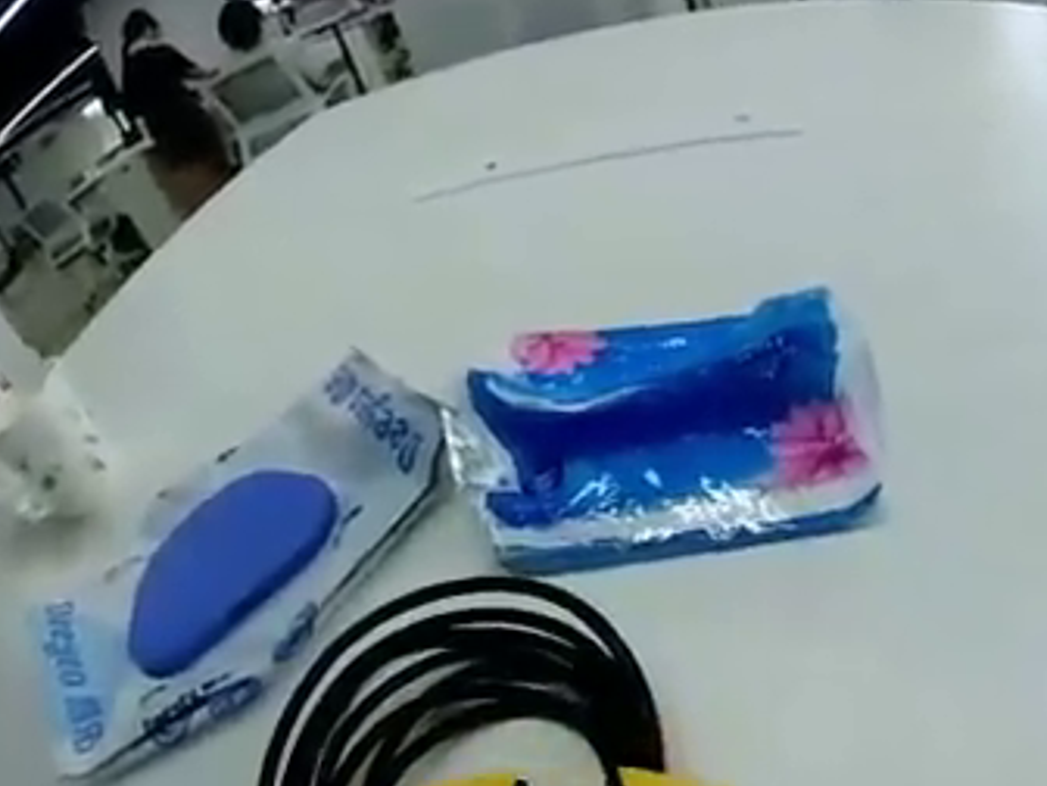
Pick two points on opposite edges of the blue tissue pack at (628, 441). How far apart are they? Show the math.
True span ~ 14.1 cm
Edge pixels: (454, 469), (876, 402)
Apparent span = sqrt((876 - 454)**2 + (469 - 402)**2) = 427 px
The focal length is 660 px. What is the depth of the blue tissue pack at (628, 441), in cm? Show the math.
Depth = focal length * true span / apparent span = 660 * 14.1 / 427 = 21.8 cm
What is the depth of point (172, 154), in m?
2.983
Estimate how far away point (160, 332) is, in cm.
48.3
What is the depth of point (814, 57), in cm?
50.5
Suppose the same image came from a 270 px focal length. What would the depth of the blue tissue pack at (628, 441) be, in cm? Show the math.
Depth = focal length * true span / apparent span = 270 * 14.1 / 427 = 8.9 cm
